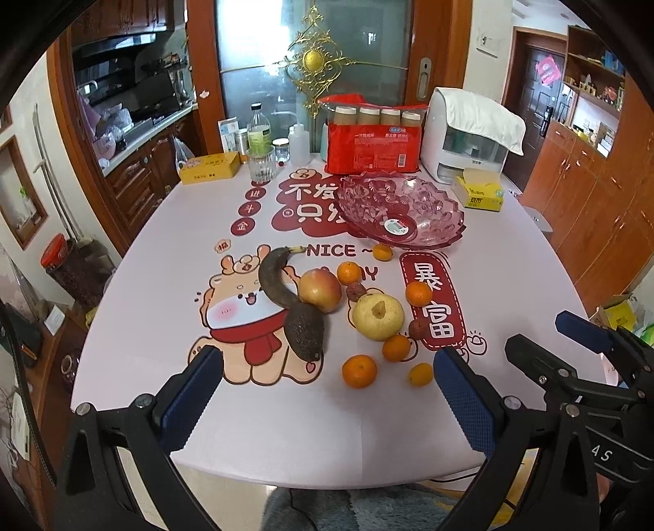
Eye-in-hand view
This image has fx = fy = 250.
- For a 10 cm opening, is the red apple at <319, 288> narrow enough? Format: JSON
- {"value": true}
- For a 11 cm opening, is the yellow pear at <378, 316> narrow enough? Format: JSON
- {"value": true}
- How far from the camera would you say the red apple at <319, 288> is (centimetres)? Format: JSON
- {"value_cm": 34.6}
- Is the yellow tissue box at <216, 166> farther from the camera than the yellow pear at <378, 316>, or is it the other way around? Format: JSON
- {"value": "yellow tissue box"}
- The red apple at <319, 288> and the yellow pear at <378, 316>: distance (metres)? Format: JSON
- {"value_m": 0.089}
